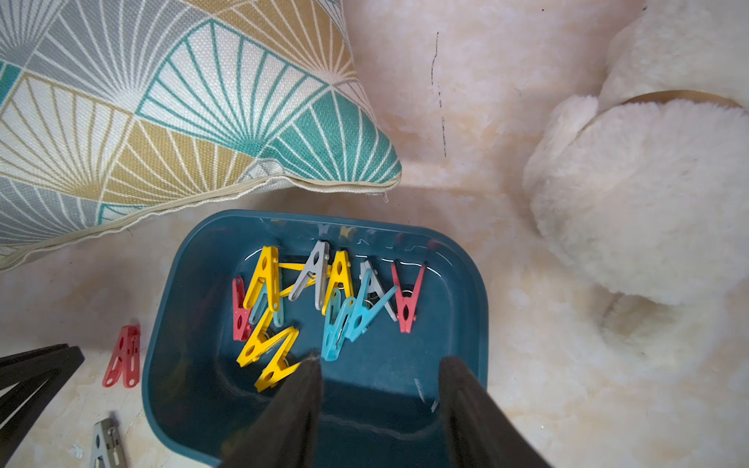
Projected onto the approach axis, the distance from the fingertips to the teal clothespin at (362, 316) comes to 105mm.
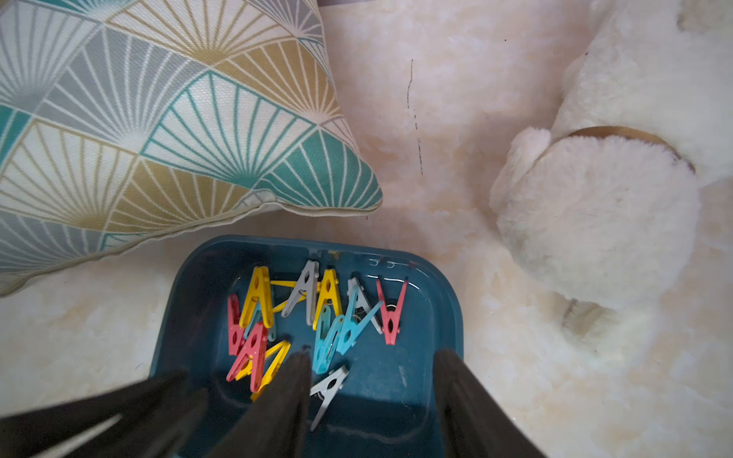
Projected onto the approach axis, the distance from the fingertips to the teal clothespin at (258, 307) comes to 138mm.
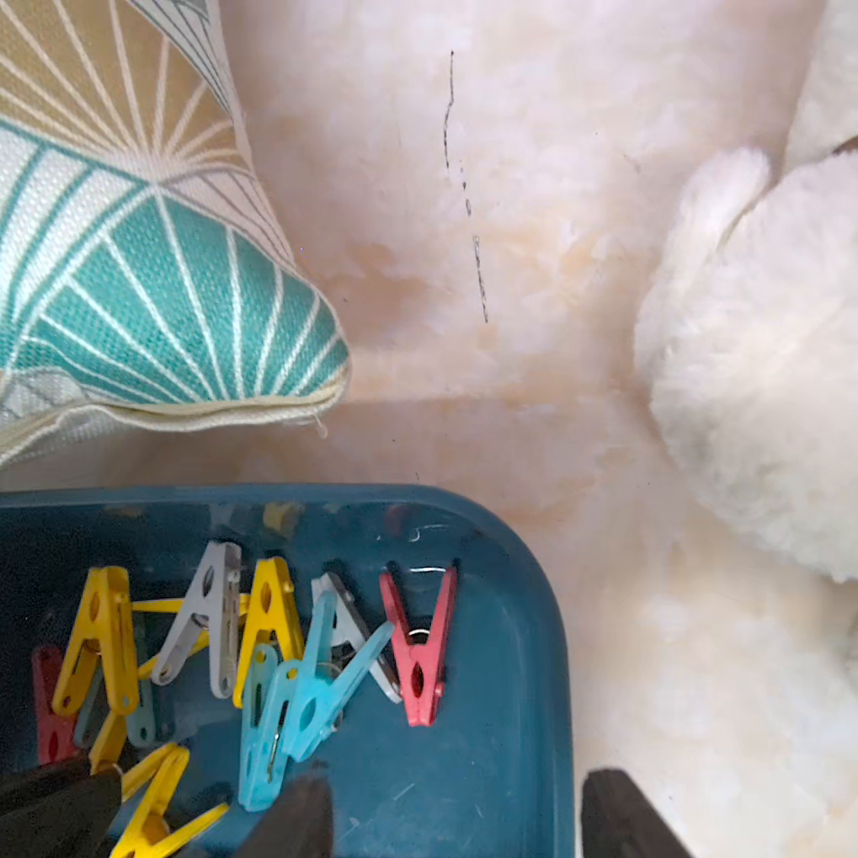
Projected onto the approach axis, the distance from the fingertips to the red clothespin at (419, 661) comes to 107mm.
